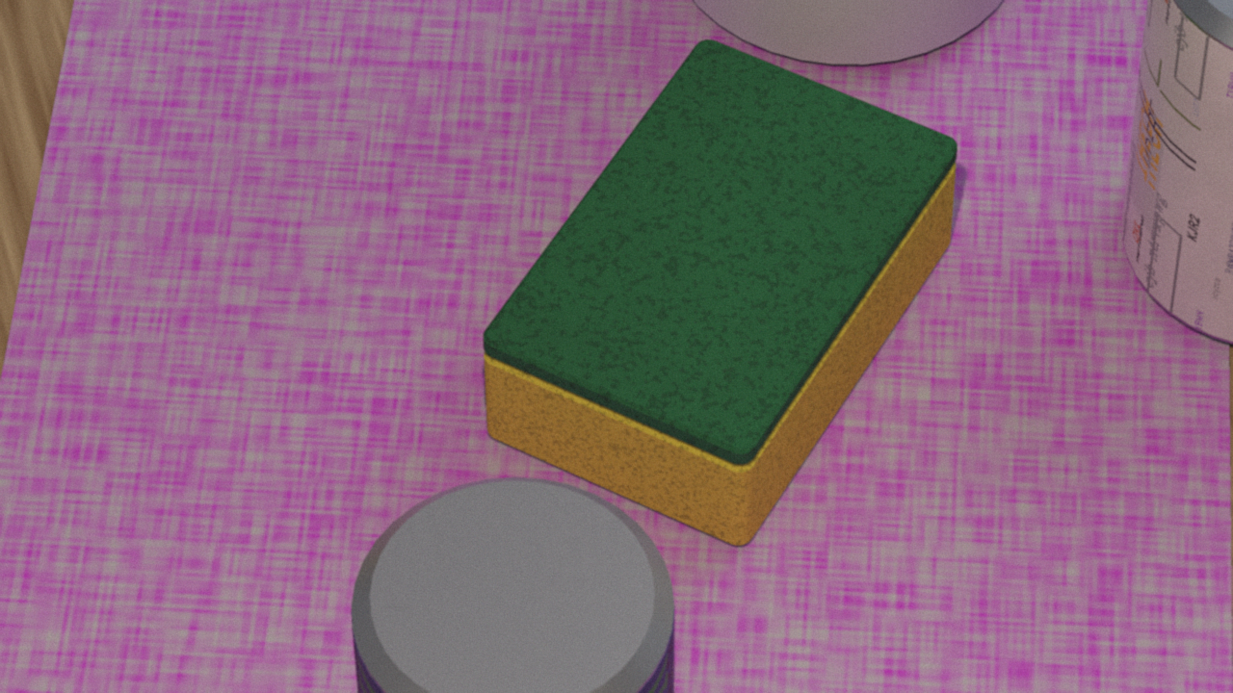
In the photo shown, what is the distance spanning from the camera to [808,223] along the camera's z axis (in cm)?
114.1

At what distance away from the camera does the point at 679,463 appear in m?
1.11

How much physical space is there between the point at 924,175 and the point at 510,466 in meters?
0.12

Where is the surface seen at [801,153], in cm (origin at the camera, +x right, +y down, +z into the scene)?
(4.5, -4.7, 115.5)

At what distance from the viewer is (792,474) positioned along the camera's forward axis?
1137mm

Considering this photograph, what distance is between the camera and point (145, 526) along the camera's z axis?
44.64 inches

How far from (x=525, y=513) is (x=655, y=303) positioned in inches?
5.96

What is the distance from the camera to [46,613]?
1118 millimetres

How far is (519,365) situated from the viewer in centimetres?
111.9

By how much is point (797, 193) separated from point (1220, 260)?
0.10 meters

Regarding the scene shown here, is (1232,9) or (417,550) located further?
(1232,9)

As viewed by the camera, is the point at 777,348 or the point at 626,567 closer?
the point at 626,567

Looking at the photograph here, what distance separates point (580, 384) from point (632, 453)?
22 mm

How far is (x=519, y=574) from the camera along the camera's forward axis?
0.97 meters

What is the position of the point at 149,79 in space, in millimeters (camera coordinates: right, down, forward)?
(-120, -68, 1223)

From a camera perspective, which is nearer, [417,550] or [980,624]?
[417,550]

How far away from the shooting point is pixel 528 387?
3.686ft

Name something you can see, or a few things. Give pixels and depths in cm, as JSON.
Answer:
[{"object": "sponge", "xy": [720, 290], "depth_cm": 112.8}]
